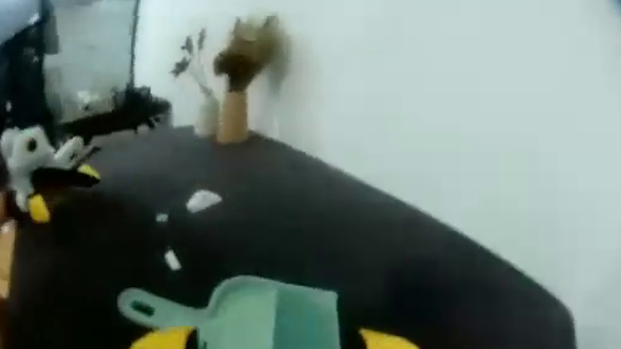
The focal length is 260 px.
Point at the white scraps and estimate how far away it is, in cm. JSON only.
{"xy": [203, 201], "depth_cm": 38.7}
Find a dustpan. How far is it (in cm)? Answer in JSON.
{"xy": [273, 345], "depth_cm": 18.9}
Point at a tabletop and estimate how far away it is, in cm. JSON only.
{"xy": [412, 270], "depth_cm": 29.7}
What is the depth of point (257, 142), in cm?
67.8
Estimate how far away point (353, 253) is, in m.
0.32
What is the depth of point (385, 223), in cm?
39.0
